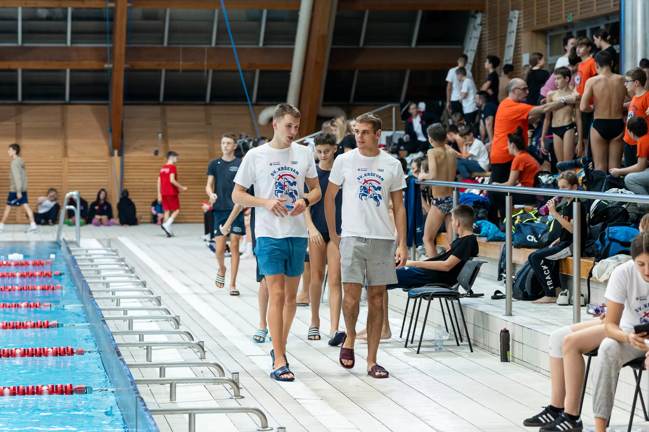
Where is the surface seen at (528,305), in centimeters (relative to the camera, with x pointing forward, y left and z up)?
(1166, -159, -70)

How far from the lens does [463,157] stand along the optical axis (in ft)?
71.0

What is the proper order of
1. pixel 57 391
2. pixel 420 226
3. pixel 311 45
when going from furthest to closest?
1. pixel 311 45
2. pixel 420 226
3. pixel 57 391

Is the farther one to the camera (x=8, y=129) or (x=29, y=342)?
(x=8, y=129)

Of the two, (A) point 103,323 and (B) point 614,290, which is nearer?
(B) point 614,290

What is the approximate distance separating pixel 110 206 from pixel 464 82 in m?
10.4

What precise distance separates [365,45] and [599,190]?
22364 millimetres

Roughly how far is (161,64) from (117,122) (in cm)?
220

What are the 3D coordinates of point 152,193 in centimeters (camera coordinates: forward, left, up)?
(3563, 410, 52)

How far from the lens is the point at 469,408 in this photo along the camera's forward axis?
8.48 m

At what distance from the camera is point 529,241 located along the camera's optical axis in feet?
43.4

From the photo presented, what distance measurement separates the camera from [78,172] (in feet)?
116

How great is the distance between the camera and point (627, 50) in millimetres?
16908

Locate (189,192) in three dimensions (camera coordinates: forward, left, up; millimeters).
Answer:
(36004, 3235, 562)

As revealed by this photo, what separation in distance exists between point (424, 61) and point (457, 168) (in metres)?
17.0

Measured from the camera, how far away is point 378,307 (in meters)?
9.94

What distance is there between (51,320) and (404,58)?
2049cm

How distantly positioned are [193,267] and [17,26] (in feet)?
49.0

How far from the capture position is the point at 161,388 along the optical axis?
30.5ft

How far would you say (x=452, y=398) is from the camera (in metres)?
8.85

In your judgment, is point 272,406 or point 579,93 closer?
point 272,406

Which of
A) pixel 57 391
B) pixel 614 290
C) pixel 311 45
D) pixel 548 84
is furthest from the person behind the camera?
pixel 311 45

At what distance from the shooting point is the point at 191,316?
1395cm
